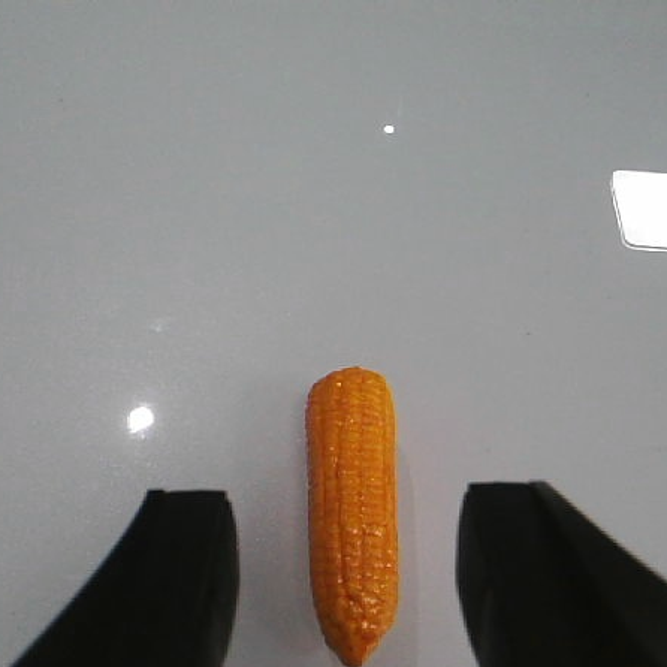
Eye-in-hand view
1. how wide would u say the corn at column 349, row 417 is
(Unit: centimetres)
About 3.7cm
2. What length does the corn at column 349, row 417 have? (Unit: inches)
About 5.3in
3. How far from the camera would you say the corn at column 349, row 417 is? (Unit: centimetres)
About 34.3cm
